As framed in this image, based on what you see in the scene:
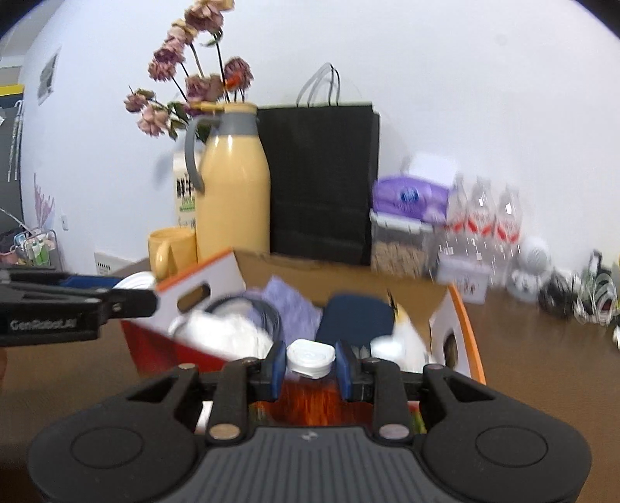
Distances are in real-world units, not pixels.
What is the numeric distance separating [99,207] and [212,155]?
3.090 ft

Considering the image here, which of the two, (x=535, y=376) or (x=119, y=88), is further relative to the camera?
(x=119, y=88)

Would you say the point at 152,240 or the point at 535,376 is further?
the point at 152,240

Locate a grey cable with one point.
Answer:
(267, 315)

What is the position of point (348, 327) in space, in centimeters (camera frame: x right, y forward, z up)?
(3.4, 26.1, -4.4)

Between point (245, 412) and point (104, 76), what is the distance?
4.684 ft

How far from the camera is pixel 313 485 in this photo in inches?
1.62

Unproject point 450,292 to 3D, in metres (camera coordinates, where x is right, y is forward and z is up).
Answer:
(0.178, 0.340, -0.017)

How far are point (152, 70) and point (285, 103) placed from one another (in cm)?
33.5

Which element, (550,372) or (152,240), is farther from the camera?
(152,240)

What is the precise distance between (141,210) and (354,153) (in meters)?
0.790

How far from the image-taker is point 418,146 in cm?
53.0

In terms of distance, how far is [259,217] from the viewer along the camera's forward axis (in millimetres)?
488

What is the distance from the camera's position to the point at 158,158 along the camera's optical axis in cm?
77.9

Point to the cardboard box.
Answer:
(462, 309)

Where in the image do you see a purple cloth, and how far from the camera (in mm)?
(288, 302), 340 mm

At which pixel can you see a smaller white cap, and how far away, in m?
(310,357), 0.128 m

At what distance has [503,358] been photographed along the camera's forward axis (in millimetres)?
314

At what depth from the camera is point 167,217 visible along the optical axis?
83.9 centimetres

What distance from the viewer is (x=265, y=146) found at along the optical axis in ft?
1.802

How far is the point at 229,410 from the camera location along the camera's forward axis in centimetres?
6.5

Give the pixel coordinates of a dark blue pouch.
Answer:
(358,317)
